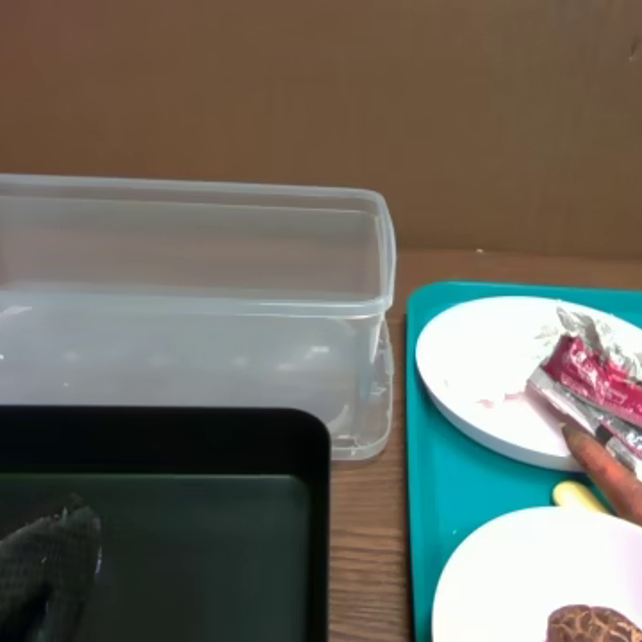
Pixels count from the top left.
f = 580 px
Hey, can you tell me whether the gripper is to the left of the red wrapper?
[1] Yes
[2] No
=> 1
Where is the red wrapper relative to the teal tray located at 471,484 in the image, left or right?
[1] left
[2] right
=> 2
Would moving the white plate located at 550,559 left or right bring it to the horizontal centre of the image?
[1] right
[2] left
=> 2
Judging by the image, which way, down or up, should the red wrapper go to reach the teal tray located at 471,484?
[1] up
[2] down
=> 2
Please state whether the white plate located at 550,559 is down or up from the red wrapper in the image frame.
[1] down
[2] up
=> 1
